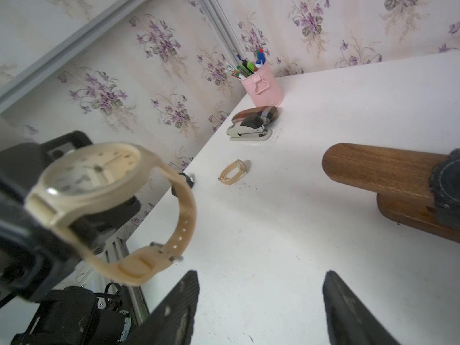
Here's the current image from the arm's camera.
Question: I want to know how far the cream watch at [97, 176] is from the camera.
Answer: 65 mm

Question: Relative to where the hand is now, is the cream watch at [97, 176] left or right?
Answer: left

